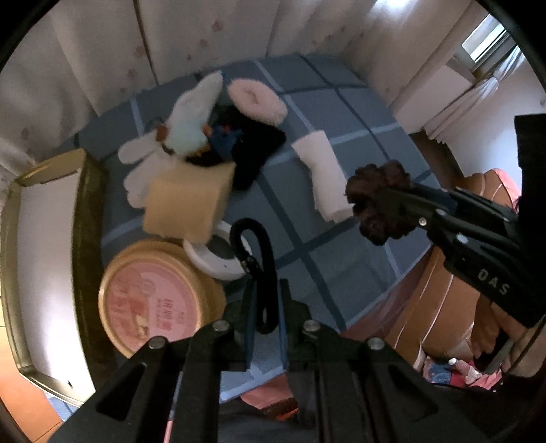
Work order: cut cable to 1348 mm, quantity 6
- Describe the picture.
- A black gripper holds a brown fuzzy item near a table with a checked cloth and assorted small objects.
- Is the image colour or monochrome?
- Colour
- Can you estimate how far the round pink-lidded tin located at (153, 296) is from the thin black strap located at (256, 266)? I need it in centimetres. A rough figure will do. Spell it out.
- Nine centimetres.
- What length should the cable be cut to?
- 1348 mm
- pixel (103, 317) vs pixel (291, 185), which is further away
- Pixel (291, 185).
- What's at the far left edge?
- A gold-rimmed tray, white inside
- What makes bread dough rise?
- Yeast
